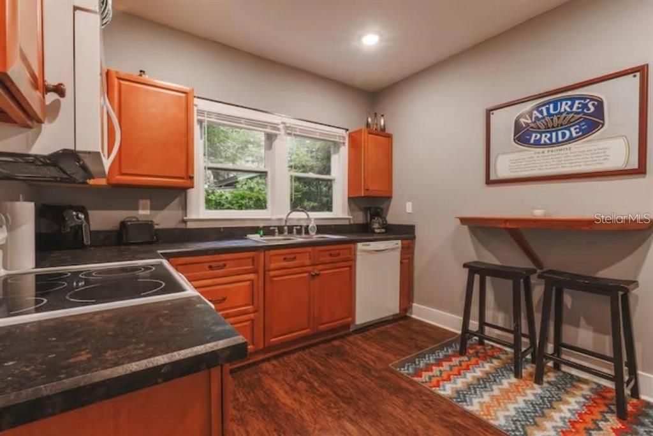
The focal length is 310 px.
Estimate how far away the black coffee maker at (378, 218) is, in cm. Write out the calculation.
Edges: (377, 206), (377, 233)
Actual span: about 31.7 cm
Span in pixels = 233 - 206 = 27 px
Distance from the camera = focal length * actual span / span in pixels = 310 * 31.7 / 27 = 364.0 cm
